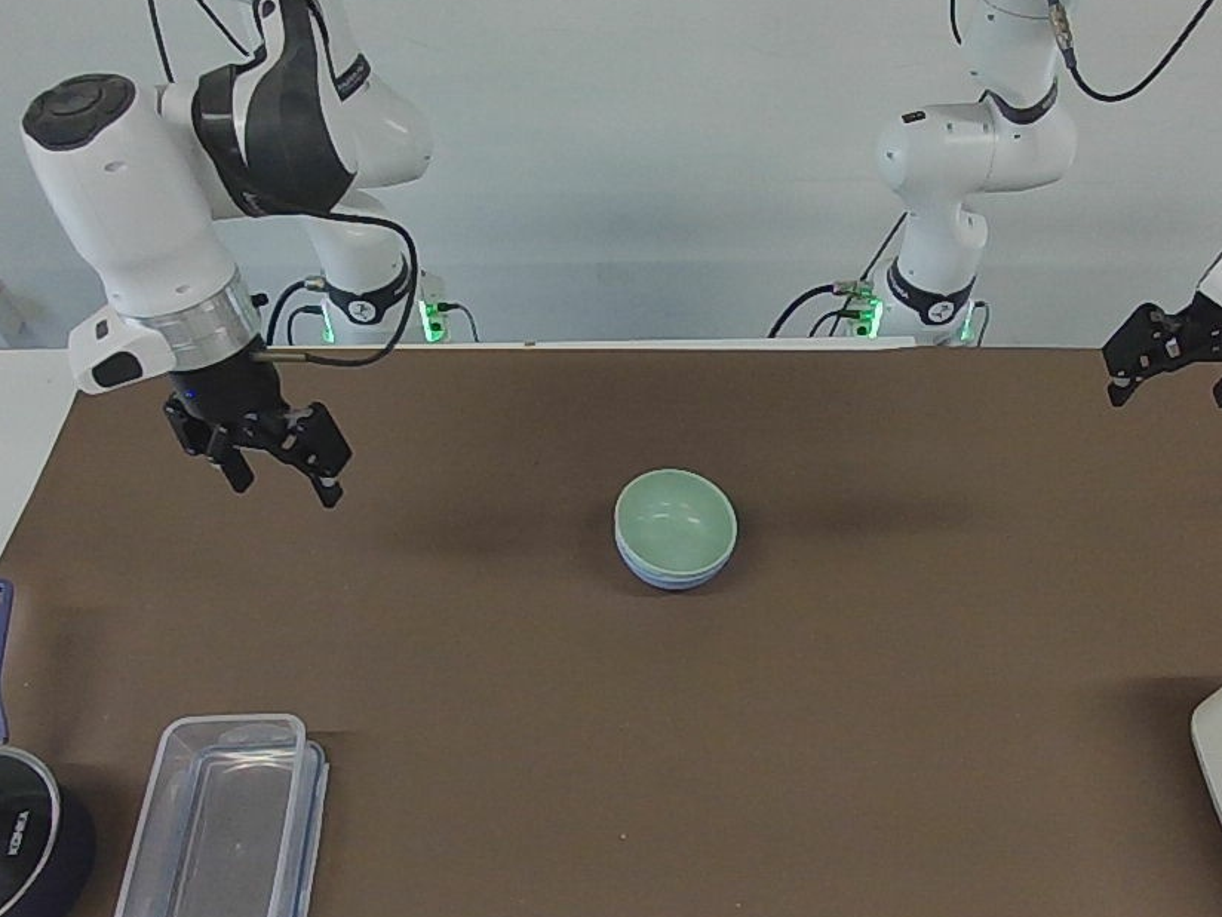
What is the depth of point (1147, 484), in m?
1.129
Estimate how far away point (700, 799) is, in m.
0.889
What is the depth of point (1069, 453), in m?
1.149
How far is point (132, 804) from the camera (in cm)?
87.6
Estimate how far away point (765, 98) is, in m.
1.615
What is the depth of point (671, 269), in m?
1.926
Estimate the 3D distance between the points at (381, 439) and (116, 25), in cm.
93.8
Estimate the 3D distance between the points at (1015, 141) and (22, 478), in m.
1.269
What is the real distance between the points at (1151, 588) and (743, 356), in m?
0.576
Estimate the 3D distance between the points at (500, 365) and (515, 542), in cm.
29.2
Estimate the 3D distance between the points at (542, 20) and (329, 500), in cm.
108.0
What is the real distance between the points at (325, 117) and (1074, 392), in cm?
98.3
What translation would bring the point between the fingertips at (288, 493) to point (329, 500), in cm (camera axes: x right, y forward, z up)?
4.4, -2.2, -0.7
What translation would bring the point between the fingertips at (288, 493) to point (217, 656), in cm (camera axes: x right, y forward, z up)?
-14.2, 16.5, -16.8
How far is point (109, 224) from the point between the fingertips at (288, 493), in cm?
28.6
